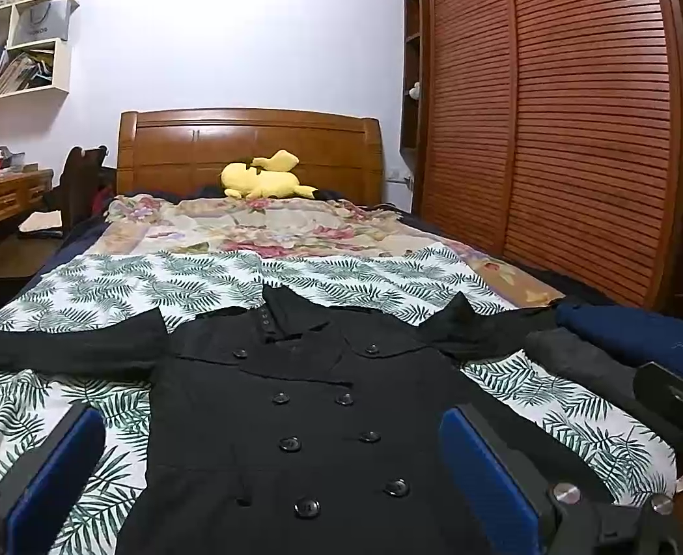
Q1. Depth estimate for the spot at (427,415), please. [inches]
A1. around 19.1 inches

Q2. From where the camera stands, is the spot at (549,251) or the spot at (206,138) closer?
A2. the spot at (549,251)

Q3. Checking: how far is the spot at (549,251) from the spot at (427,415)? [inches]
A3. around 36.2 inches

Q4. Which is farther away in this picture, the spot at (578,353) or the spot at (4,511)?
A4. the spot at (578,353)

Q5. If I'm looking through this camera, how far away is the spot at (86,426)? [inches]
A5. around 3.5 inches

